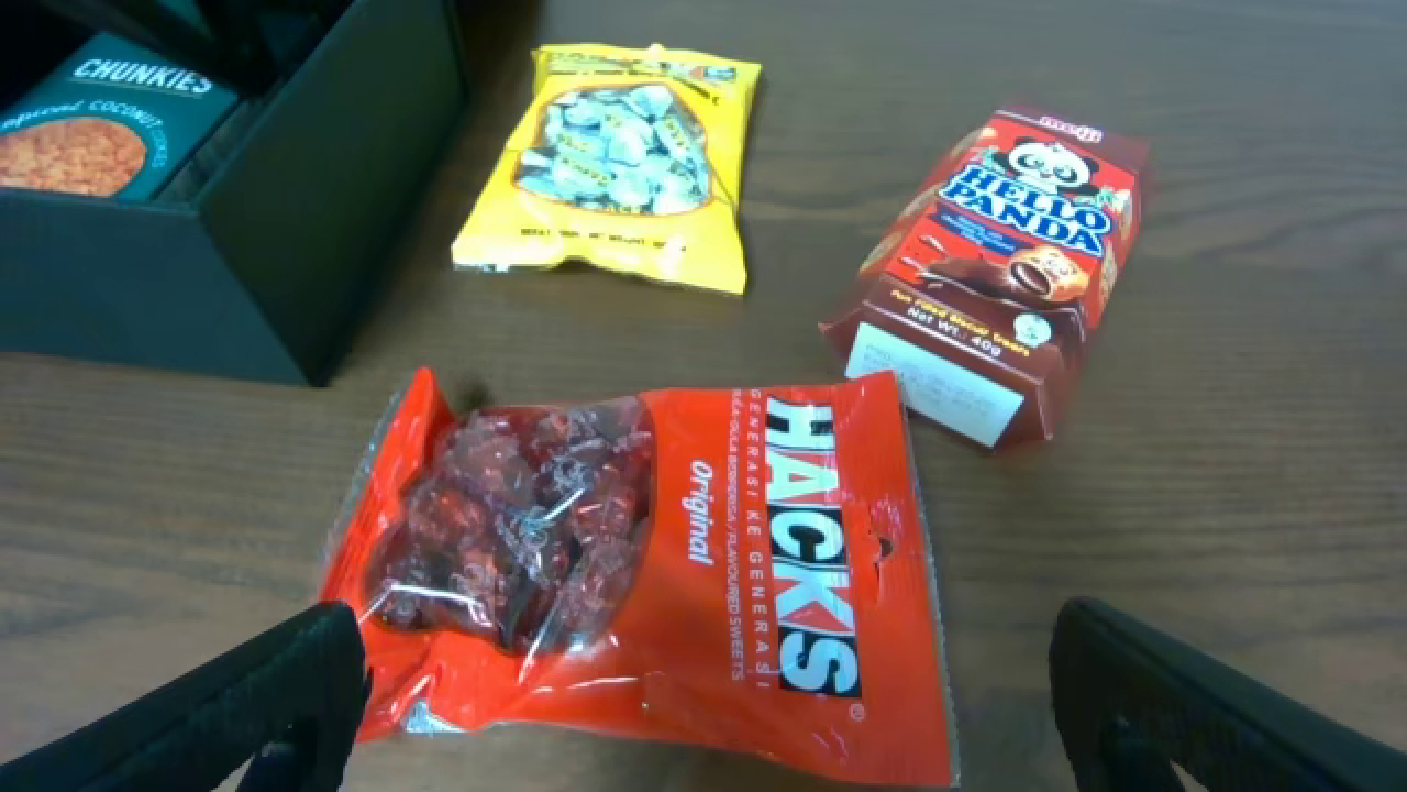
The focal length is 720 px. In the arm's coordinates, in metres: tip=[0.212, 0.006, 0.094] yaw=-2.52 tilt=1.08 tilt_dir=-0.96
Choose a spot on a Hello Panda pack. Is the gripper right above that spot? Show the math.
Hello Panda pack: pixel (994, 265)
Going straight down, the gripper lands at: (688, 785)
Offset right in the image ≈ 0.099 m
Offset up in the image ≈ 0.145 m
Image right, in the arm's axes = (cos(yaw), sin(yaw)) = (cos(-2.52), sin(-2.52)) = (-0.813, -0.582)
Image up, in the arm's axes = (-sin(yaw), cos(yaw)) = (0.582, -0.813)
Move = offset right × image right + offset up × image up = 0.099 × (-0.813, -0.582) + 0.145 × (0.582, -0.813) = (0.004, -0.176) m
Target = tip + move = (0.212, 0.006) + (0.004, -0.176) = (0.216, -0.170) m
Length of the move = √(0.004² + (-0.176)²) = 0.176 m
Lined up (within 0.02 m)? 0.176 ≥ 0.02, so no
